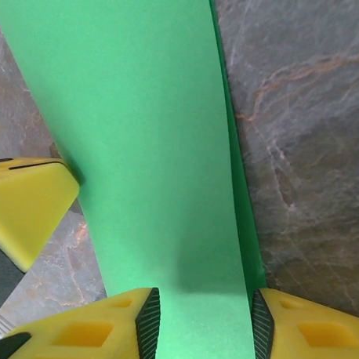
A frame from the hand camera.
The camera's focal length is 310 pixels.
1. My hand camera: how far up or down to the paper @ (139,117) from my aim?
0.050 metres up
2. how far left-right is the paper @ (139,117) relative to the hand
0.020 metres left
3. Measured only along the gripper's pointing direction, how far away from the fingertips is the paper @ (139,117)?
0.024 metres
